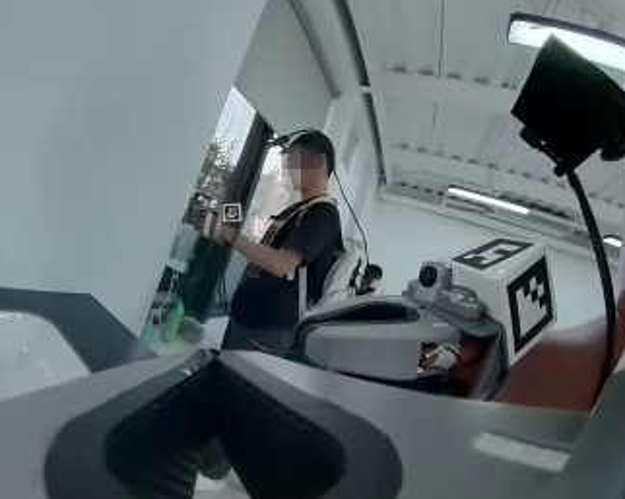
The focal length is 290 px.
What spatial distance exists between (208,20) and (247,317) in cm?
108.9

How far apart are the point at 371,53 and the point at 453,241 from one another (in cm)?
319.3

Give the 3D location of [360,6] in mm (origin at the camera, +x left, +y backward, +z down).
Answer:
(-460, -1762, -1699)

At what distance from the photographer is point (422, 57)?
2.389 m

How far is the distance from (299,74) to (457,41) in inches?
54.00

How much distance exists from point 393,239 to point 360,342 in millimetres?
4670

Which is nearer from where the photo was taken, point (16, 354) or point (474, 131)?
point (16, 354)

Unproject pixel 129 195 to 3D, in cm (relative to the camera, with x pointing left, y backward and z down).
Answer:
(52.4, -72.0, -15.2)

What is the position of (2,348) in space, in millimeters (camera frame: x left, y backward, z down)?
(590, -366, 233)

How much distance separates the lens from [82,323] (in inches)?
21.25

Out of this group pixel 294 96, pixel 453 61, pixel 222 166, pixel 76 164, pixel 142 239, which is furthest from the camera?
pixel 453 61

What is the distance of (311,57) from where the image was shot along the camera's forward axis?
2051 mm

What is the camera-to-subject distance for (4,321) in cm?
38.4

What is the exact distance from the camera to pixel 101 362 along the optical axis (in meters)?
0.469

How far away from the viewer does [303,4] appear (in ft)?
5.334

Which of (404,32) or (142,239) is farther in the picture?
(404,32)

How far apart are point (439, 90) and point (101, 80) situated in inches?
117.33

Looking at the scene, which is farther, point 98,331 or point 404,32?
point 404,32

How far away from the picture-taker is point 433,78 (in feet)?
8.597

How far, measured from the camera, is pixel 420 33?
82.92 inches

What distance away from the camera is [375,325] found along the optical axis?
195 mm

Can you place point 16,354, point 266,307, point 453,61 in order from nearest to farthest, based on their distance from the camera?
point 16,354 < point 266,307 < point 453,61

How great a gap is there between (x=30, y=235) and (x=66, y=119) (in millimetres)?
302
